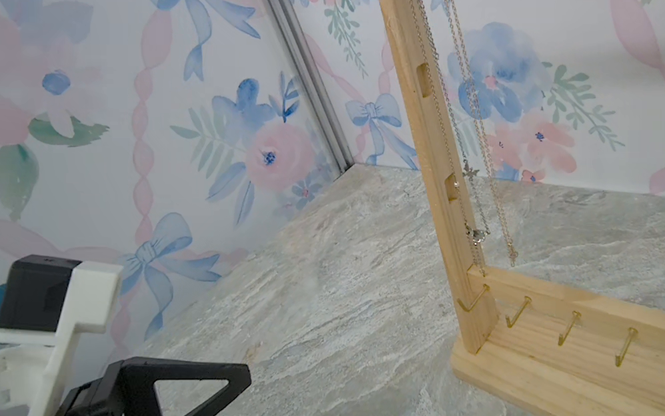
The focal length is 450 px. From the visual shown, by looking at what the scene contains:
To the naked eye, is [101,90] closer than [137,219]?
Yes

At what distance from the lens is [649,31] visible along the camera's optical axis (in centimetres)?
41.9

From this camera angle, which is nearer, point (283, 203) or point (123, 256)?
point (123, 256)

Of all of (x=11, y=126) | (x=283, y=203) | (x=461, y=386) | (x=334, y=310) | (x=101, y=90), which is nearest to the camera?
(x=461, y=386)

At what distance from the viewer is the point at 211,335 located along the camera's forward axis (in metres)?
0.65

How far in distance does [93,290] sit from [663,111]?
55.1cm

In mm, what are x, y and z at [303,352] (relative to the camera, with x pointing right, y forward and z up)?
(-29, 547, -156)

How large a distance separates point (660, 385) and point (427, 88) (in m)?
0.28

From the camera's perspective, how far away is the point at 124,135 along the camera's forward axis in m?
0.73

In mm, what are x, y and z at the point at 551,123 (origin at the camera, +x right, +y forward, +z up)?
(300, 564, 107)

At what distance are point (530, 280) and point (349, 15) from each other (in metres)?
0.54

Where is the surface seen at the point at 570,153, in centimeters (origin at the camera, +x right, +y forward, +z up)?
(32.8, 56.5, 7.0)

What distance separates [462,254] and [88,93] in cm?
56.9

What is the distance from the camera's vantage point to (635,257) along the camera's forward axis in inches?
16.90

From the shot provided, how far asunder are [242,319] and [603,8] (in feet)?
1.90

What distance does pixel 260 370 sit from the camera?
0.56 meters

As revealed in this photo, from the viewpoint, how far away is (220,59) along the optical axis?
794 mm

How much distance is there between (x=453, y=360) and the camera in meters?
0.42

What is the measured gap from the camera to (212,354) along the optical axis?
0.62 metres

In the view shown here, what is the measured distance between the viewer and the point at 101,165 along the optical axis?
714 mm

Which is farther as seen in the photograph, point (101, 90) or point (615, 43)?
point (101, 90)

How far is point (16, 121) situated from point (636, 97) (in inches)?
30.02

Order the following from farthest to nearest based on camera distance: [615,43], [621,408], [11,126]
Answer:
[11,126] → [615,43] → [621,408]
